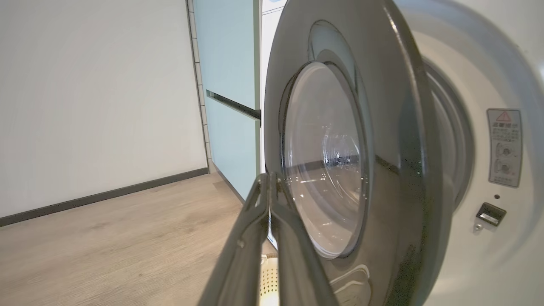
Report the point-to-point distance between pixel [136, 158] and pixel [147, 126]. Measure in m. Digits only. 0.211
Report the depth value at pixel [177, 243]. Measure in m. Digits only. 0.852
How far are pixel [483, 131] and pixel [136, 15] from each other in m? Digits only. 1.376
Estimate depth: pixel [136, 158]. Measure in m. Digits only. 1.247
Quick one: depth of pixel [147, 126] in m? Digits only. 1.220
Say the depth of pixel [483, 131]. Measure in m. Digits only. 0.207
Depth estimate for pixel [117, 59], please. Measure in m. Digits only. 1.039
